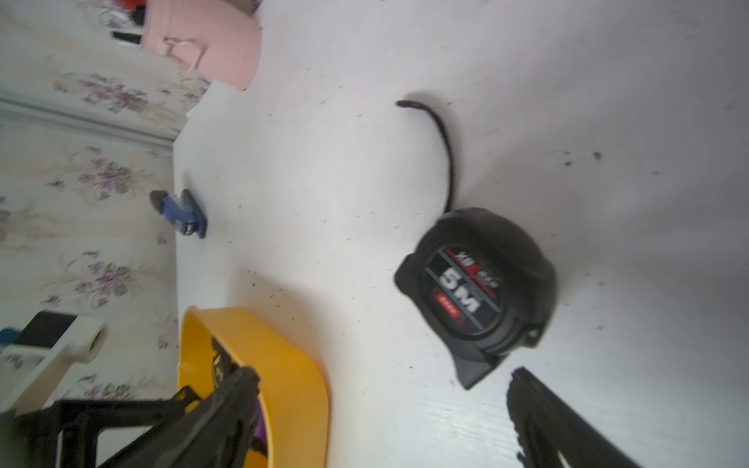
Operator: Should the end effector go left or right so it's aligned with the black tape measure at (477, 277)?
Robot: Right.
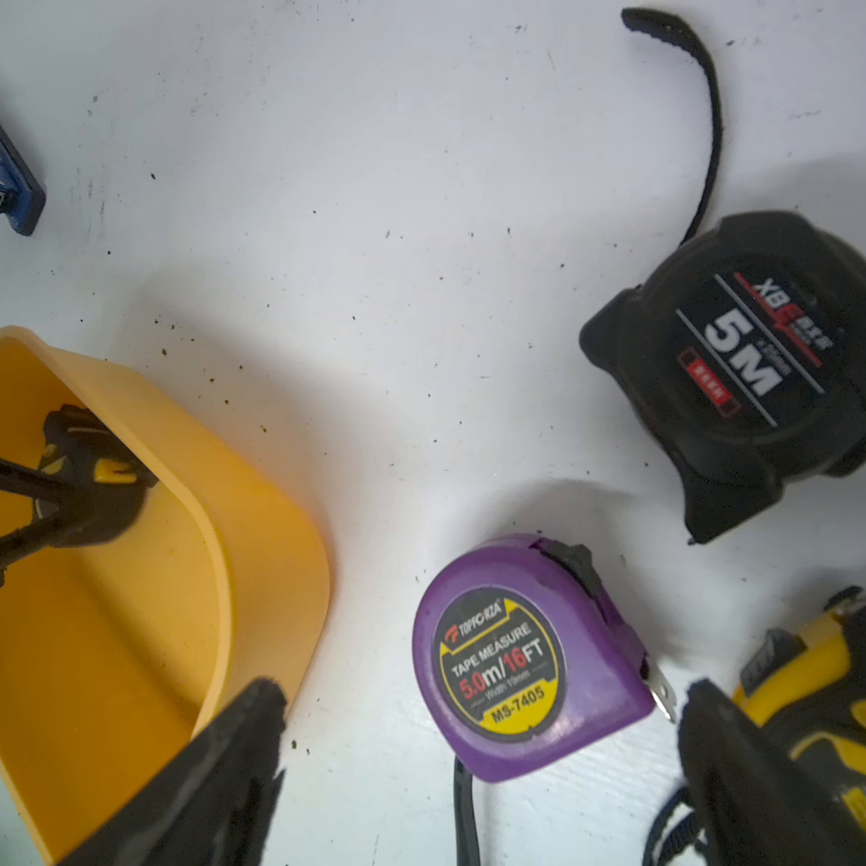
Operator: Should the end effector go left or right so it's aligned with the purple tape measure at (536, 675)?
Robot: Right.
